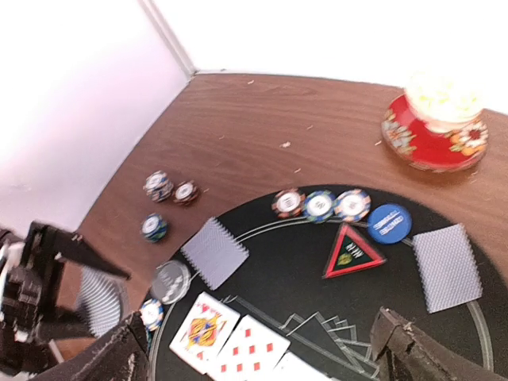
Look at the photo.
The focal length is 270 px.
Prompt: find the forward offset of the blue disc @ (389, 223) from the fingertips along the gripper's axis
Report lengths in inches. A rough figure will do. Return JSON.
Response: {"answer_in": 7}

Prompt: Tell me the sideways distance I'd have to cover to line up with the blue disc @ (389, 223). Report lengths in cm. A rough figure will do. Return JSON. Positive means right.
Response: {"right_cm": 15}

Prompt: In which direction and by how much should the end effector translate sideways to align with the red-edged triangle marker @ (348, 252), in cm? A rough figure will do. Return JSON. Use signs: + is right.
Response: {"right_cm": 10}

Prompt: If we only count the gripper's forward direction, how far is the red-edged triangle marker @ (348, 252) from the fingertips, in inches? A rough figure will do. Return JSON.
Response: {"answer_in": 7}

